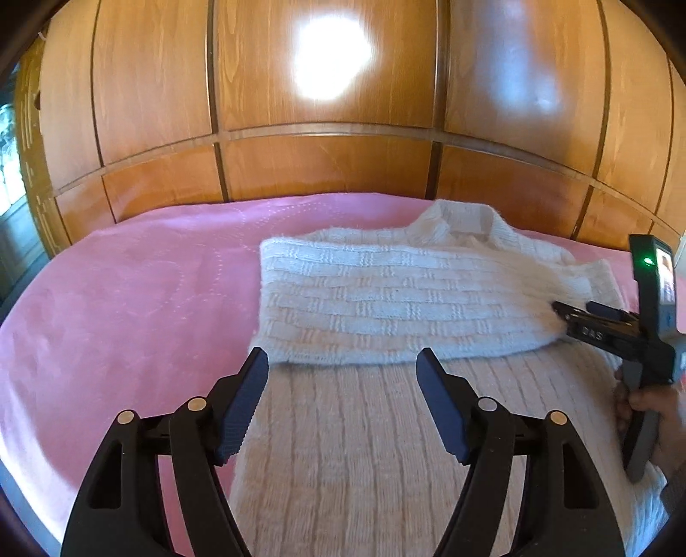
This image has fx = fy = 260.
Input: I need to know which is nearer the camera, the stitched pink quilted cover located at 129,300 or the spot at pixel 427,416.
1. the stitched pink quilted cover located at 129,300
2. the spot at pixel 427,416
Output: 2. the spot at pixel 427,416
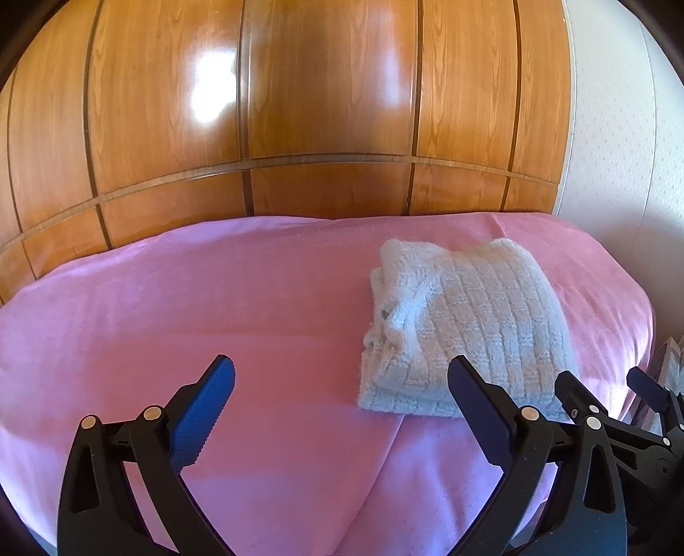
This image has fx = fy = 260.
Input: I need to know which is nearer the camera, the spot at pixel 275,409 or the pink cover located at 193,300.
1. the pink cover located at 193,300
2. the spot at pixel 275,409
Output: 2. the spot at pixel 275,409
